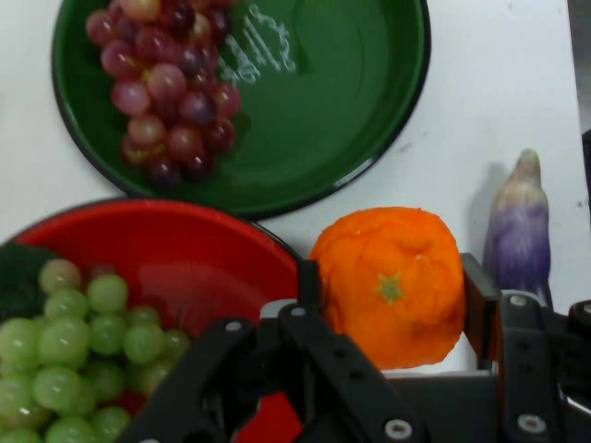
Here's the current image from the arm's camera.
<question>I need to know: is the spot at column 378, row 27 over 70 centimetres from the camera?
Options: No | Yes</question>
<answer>No</answer>
